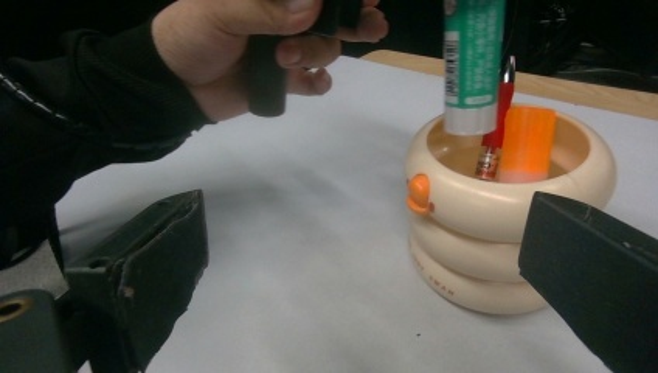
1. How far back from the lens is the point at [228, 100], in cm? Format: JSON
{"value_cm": 21.2}
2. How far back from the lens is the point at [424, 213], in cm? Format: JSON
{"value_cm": 18.0}
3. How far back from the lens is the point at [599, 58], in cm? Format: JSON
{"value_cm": 164.5}
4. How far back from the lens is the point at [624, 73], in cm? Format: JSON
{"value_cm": 153.3}
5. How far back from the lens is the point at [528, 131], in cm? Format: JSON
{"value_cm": 18.2}
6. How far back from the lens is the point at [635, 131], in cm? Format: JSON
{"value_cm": 31.1}
